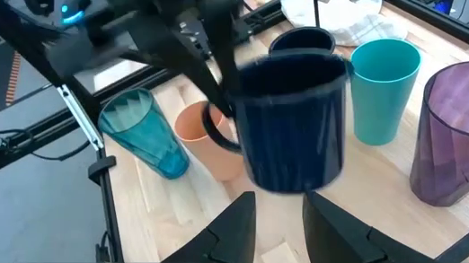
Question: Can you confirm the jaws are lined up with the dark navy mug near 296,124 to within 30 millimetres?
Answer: yes

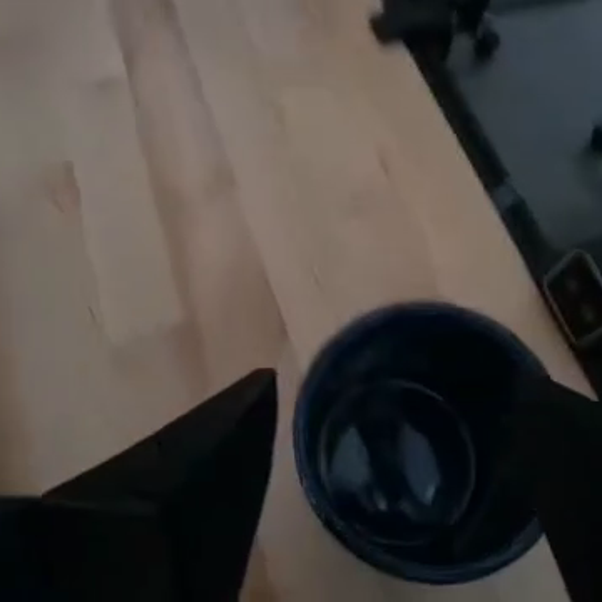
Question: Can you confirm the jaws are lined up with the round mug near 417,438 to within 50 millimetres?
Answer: no

